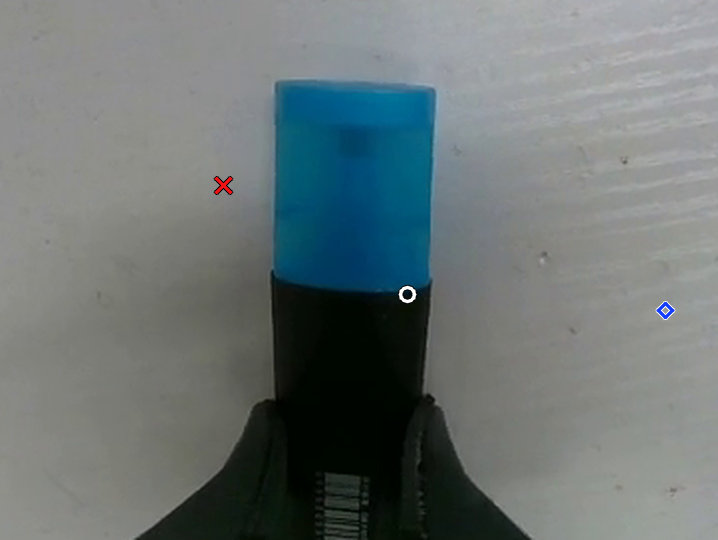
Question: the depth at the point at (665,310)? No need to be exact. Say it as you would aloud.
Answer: Fourteen centimetres.

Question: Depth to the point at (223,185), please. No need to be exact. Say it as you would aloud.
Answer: Fourteen centimetres.

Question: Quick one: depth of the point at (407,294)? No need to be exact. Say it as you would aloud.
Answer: Thirteen centimetres.

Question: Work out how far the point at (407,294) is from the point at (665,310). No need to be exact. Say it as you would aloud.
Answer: Five centimetres.

